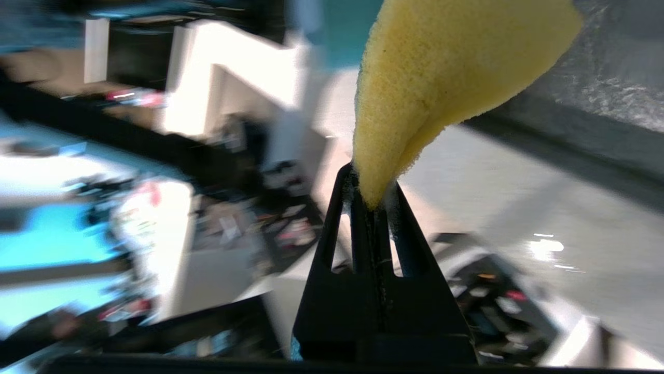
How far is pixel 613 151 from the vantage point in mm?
446

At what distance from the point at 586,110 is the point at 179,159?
618mm

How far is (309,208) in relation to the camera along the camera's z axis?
2.177ft

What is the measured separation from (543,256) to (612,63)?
1.058 feet

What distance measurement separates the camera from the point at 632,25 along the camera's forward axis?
42.8cm

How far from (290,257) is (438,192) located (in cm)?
32.9

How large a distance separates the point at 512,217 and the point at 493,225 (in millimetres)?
22

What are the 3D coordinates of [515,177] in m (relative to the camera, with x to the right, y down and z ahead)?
(0.184, -0.011, 0.337)

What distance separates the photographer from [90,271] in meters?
4.390

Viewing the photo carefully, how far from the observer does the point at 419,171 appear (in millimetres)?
432

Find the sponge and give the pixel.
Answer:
(441, 67)

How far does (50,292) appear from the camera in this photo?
4060mm

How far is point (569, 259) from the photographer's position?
0.978 feet

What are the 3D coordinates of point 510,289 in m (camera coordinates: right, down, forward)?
(0.528, 0.300, 0.991)

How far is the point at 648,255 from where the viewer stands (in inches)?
10.16

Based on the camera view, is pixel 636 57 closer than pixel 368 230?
No

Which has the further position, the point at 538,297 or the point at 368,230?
the point at 538,297

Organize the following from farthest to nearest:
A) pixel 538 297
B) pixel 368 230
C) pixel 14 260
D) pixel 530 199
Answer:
pixel 14 260 → pixel 538 297 → pixel 530 199 → pixel 368 230
